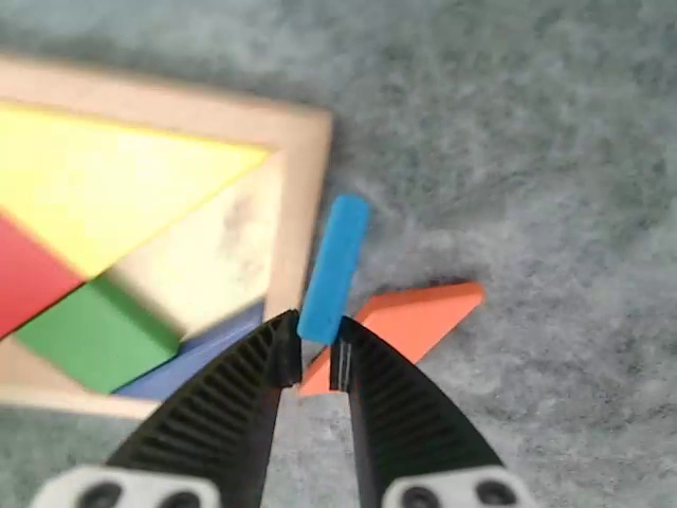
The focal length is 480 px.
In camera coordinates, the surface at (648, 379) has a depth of 17.8 centimetres.
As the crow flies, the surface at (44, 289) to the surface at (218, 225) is 5.3 centimetres.
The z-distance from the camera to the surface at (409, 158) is 12.8 centimetres.
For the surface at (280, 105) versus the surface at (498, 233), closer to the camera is the surface at (280, 105).
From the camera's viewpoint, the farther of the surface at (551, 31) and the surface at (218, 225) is the surface at (218, 225).
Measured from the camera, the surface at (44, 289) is 13.8 centimetres away.
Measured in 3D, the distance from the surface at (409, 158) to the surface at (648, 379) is 13.0 centimetres.
